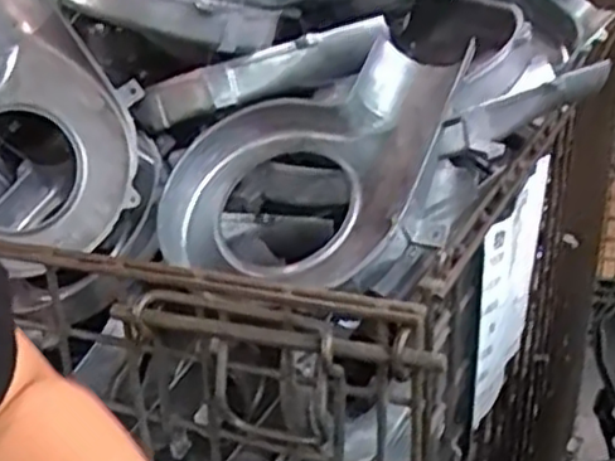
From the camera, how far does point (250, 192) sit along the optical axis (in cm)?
55.2

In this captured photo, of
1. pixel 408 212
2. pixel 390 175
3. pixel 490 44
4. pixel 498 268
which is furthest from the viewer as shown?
pixel 490 44

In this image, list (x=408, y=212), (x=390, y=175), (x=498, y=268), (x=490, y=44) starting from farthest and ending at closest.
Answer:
(x=490, y=44) > (x=498, y=268) > (x=390, y=175) > (x=408, y=212)

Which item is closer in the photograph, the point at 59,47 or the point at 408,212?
the point at 408,212

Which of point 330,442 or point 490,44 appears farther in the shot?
point 490,44

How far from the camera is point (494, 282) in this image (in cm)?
55.4

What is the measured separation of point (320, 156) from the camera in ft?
1.692

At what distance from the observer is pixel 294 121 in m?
0.524

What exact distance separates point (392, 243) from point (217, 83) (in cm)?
19.2

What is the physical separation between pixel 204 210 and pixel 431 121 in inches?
5.82

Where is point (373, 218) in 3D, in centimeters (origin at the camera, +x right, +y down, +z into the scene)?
(3.8, -0.7, 48.1)

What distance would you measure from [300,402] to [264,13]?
0.256 meters

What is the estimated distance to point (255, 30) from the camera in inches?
21.11

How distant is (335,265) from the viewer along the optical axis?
1.561ft

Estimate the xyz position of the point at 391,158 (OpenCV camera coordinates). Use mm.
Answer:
(50, -44, 506)

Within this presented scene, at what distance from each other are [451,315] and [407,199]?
0.236ft

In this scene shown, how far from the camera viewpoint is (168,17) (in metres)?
0.504

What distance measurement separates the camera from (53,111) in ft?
1.854

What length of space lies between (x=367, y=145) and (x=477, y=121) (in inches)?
2.86

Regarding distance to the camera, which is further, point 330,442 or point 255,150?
point 255,150

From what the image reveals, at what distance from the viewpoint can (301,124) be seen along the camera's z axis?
520 mm

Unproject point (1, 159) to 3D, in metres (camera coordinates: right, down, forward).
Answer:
(-0.227, -0.053, 0.612)

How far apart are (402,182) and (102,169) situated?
20.9 cm
